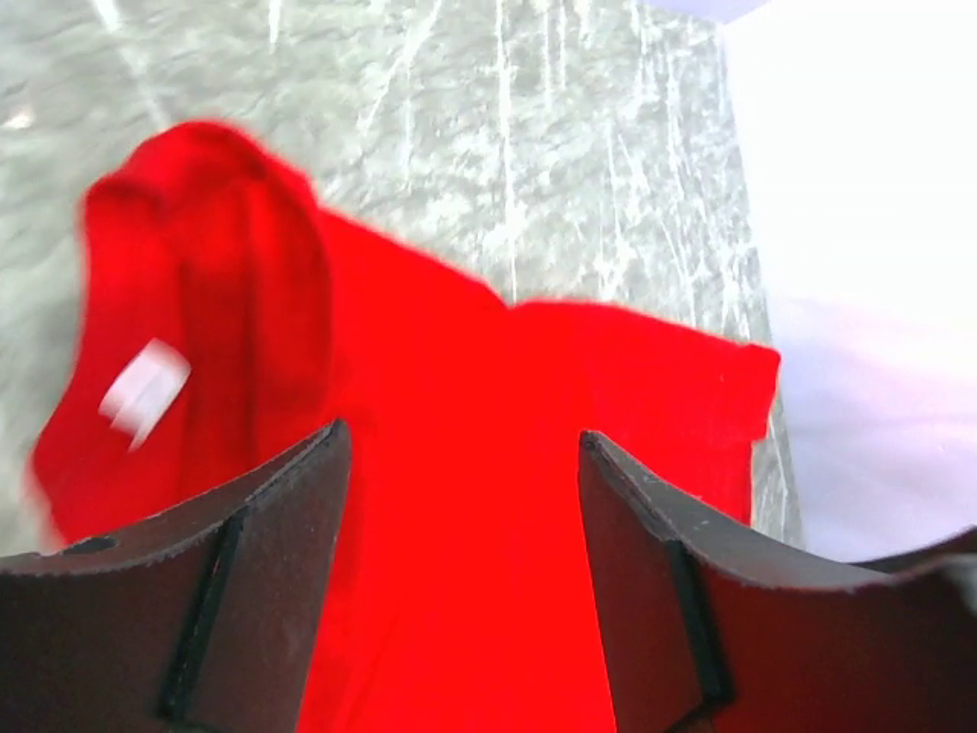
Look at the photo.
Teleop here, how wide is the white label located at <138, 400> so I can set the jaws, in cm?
Somewhere near 2.0cm.
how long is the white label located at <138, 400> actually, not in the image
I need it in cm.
It's 3.4cm long.
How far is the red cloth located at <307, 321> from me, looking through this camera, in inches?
It's roughly 10.1in from the lens.
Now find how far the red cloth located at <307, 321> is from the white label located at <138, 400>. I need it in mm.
Somewhere around 73mm.
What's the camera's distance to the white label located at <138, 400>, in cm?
21.0cm from the camera.
